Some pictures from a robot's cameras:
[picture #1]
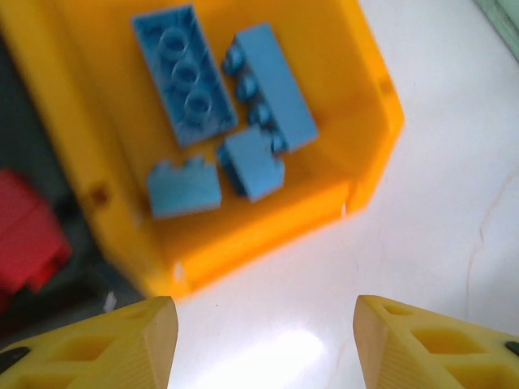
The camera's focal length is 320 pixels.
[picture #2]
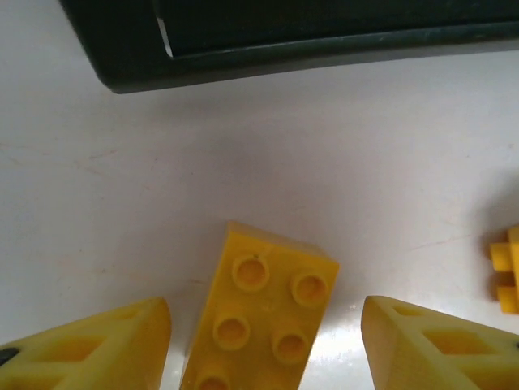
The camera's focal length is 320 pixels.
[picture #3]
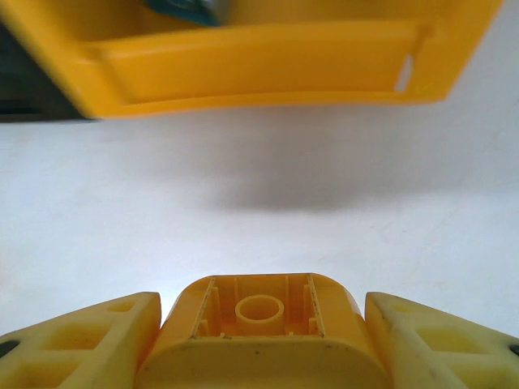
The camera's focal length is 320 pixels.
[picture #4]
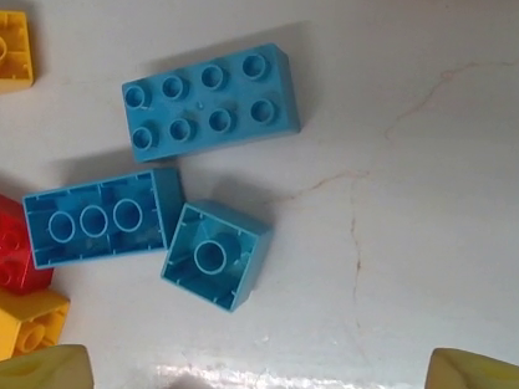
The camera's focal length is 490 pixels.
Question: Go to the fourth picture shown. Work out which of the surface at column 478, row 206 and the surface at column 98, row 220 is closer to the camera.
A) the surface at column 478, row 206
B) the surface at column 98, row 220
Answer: A

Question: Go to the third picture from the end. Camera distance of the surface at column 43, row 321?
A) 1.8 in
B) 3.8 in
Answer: B

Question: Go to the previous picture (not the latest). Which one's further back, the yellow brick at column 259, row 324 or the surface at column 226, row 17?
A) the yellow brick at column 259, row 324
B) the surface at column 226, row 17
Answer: B

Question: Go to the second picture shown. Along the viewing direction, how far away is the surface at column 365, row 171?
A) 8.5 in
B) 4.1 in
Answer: B

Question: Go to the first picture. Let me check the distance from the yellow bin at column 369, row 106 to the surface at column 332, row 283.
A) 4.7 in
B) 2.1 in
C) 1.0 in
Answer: A

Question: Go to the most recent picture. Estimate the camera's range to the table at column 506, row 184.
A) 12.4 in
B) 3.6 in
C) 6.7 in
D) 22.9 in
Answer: C

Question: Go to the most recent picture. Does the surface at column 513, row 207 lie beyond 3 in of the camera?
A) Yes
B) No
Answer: A

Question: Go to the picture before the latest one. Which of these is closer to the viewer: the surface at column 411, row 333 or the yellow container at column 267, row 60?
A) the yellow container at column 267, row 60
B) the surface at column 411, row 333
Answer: B

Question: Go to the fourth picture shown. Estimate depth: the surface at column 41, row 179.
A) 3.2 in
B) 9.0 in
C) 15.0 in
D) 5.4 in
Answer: B

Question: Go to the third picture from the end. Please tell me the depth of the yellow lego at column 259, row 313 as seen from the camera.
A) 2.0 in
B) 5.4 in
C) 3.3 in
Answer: C

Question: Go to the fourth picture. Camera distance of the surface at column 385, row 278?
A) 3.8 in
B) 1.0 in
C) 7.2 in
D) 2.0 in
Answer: C

